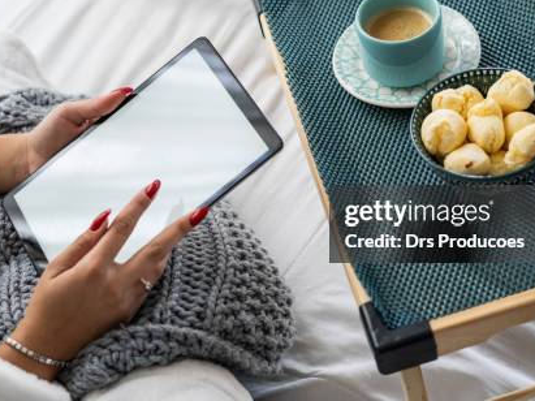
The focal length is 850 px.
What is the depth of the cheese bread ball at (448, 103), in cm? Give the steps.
Opposite edges: (431, 101), (465, 101)
Real size ≈ 3.0 cm
Size in pixels = 465 - 431 = 34 px
Distance = focal length * real size / size in pixels = 850 * 3.0 / 34 = 75.0 cm
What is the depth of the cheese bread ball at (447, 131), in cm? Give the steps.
Opposite edges: (442, 108), (442, 158)
Real size ≈ 4.3 cm
Size in pixels = 158 - 108 = 50 px
Distance = focal length * real size / size in pixels = 850 * 4.3 / 50 = 73.1 cm
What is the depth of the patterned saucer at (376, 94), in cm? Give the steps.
Opposite edges: (333, 74), (480, 44)
Real size ≈ 14.9 cm
Size in pixels = sqrt((480 - 333)^2 + (74 - 44)^2) = 150 px
Distance = focal length * real size / size in pixels = 850 * 14.9 / 150 = 84.4 cm
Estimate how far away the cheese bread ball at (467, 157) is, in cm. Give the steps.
Opposite edges: (443, 160), (491, 160)
Real size ≈ 4.1 cm
Size in pixels = 491 - 443 = 48 px
Distance = focal length * real size / size in pixels = 850 * 4.1 / 48 = 72.6 cm
